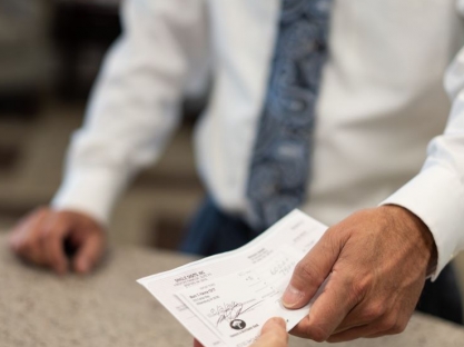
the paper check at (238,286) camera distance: 81.5 centimeters
